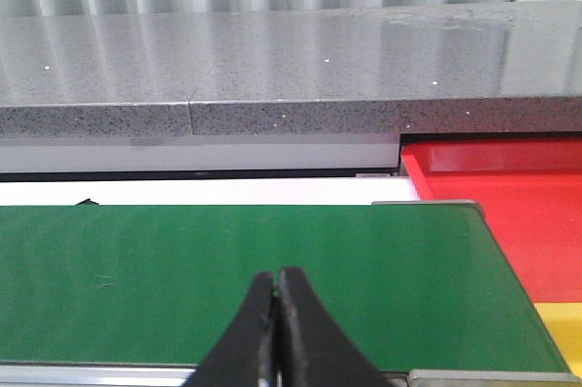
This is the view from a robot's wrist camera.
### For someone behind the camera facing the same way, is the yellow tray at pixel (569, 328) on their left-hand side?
no

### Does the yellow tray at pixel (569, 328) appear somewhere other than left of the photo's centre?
yes

